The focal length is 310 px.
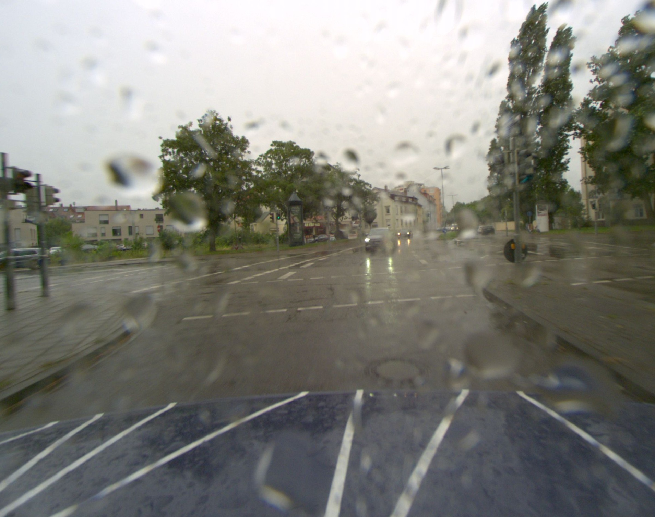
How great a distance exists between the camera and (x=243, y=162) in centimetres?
2843

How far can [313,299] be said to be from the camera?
7.77m

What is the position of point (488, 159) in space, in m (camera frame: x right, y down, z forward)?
(25.76, -15.82, 46.15)

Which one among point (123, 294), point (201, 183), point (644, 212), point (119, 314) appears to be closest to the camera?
point (119, 314)

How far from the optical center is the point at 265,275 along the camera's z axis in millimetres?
12271

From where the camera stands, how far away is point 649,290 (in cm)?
633

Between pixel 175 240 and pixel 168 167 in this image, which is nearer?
pixel 168 167

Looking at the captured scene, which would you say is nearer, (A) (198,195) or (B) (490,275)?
(B) (490,275)

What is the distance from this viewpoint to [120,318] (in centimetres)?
698

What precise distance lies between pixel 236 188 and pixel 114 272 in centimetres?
1132

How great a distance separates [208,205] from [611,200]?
57.1m

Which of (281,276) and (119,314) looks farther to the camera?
(281,276)

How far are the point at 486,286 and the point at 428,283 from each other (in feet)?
5.19

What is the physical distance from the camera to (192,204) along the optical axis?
88.6 ft

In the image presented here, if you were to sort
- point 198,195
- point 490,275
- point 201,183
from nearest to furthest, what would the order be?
point 490,275 → point 201,183 → point 198,195

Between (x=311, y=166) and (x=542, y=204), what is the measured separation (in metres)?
29.1

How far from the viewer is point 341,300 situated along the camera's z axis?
7.59 m

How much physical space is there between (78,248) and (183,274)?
148 ft

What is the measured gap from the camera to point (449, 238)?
35152mm

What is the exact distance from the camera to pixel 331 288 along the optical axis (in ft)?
29.9

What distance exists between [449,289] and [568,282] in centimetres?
328

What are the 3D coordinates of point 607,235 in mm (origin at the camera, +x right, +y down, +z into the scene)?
(27040, -2151, 27229)

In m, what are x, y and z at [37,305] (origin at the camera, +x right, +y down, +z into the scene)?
(-7.46, 1.18, 9.17)
